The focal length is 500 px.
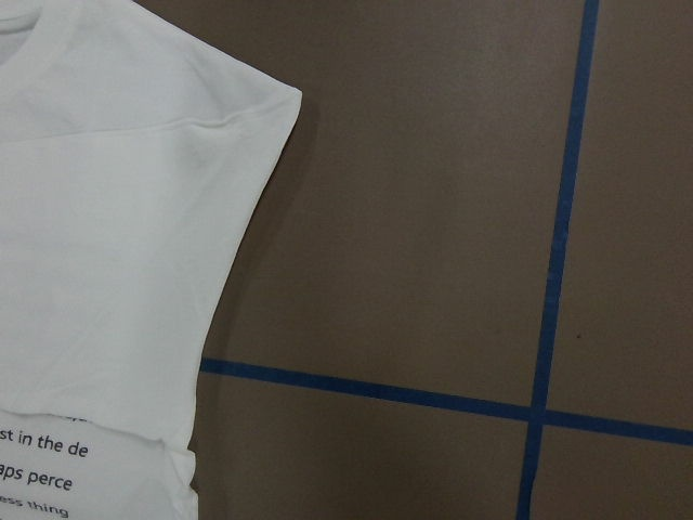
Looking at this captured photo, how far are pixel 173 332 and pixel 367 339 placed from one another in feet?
0.441

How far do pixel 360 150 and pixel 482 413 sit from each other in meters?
0.200

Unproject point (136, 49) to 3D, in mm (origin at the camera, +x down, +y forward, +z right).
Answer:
(-151, 361, -152)

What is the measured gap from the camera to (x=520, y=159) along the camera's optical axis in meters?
0.348

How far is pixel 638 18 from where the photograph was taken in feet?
1.147

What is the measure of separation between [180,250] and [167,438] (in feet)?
0.421

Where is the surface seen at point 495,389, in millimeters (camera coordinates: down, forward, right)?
(89, 341, 100)

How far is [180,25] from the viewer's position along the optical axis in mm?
365

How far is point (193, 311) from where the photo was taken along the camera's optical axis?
1.142 ft

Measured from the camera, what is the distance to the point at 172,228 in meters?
0.353

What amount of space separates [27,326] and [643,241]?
43.3 centimetres

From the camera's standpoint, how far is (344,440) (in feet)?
1.125

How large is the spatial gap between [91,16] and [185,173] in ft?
0.455

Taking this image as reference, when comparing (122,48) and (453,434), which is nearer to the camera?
(453,434)

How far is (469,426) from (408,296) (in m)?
0.097

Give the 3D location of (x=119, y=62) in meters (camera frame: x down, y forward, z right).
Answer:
(-0.142, 0.362, -0.165)

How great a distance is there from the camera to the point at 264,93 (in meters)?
0.351

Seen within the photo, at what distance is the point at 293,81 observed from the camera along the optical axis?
35.9 centimetres

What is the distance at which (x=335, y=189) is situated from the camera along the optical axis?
353mm
